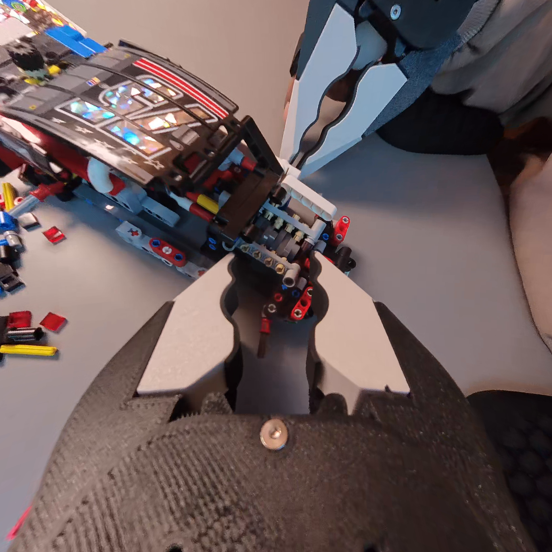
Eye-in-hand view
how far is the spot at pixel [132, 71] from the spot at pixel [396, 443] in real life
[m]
roughly 0.176 metres
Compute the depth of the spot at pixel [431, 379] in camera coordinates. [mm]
Its depth is about 65 millimetres.
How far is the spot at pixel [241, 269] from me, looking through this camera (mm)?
About 162 millimetres from the camera.
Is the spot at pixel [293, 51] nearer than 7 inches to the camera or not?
No
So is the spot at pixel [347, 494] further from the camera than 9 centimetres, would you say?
No
